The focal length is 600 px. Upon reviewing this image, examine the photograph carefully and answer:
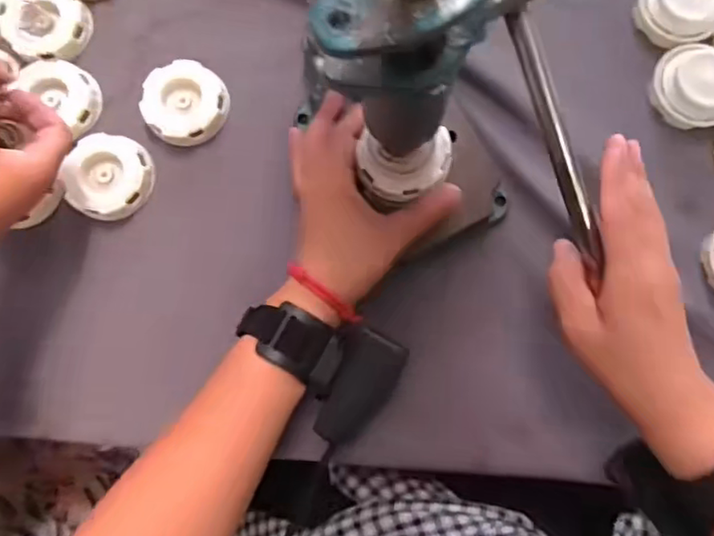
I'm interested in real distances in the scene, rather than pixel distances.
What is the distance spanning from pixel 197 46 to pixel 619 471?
419 millimetres

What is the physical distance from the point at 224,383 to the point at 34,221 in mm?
208

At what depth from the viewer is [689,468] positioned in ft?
1.083

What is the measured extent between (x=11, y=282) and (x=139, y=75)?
0.178m

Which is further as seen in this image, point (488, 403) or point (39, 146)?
point (488, 403)

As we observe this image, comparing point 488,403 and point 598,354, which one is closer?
point 598,354

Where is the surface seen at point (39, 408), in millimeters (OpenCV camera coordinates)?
(-222, 94, 451)

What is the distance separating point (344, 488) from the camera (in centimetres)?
48.2

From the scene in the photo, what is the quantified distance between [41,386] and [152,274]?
0.344 feet

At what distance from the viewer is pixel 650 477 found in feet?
1.224

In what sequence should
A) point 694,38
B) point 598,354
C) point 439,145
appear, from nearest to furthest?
point 598,354, point 439,145, point 694,38

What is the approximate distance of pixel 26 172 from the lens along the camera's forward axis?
1.191 ft

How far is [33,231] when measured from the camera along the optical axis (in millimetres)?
449

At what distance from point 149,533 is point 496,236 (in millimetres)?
284

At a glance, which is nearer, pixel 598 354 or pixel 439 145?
pixel 598 354

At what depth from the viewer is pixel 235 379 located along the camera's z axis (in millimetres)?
363

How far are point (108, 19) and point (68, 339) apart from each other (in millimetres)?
248

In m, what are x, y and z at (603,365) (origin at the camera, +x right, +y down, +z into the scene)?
(0.138, 0.052, 0.343)

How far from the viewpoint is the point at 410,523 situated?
432 mm

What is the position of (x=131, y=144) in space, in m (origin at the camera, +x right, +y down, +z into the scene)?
(-0.168, -0.094, 0.447)

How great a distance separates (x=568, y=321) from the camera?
354 mm

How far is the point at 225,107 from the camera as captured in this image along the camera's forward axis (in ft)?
1.485

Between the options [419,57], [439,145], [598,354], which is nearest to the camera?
[419,57]
